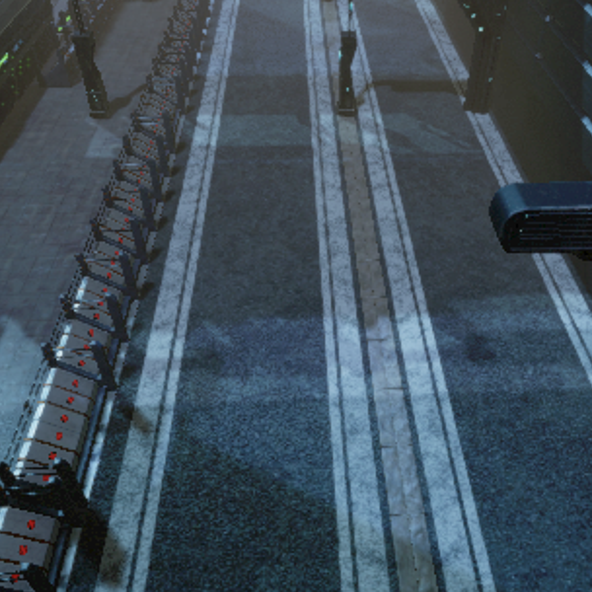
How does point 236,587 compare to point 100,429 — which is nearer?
point 236,587

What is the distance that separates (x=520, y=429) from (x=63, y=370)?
26.8 feet

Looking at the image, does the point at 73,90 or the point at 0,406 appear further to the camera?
the point at 73,90

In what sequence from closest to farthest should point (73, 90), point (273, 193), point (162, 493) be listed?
point (162, 493) → point (273, 193) → point (73, 90)

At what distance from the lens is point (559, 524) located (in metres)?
9.60

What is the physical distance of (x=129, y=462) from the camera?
10.7 metres

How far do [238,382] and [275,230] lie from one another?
4725 millimetres

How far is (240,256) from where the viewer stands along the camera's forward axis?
14.6 metres

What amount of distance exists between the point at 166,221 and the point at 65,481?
7.63 meters

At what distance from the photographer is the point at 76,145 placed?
1846cm

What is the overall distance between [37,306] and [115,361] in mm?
2532

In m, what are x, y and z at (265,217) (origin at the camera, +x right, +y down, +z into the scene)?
(-0.69, -2.00, 15.72)

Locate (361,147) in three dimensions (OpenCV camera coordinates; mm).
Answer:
(1992, -4424, 18206)

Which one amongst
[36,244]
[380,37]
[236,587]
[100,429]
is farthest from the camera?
[380,37]

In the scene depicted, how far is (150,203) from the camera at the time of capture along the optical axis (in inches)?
584

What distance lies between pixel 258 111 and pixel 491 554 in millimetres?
14929

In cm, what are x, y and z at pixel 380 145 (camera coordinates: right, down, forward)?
(257, -450, 1822)

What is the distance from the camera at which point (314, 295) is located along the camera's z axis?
44.6ft

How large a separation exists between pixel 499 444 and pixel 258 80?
50.9 feet

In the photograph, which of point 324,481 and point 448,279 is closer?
point 324,481

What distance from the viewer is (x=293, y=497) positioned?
10.1 metres

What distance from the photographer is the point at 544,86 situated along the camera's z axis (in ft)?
48.8

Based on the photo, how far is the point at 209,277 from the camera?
14101 mm
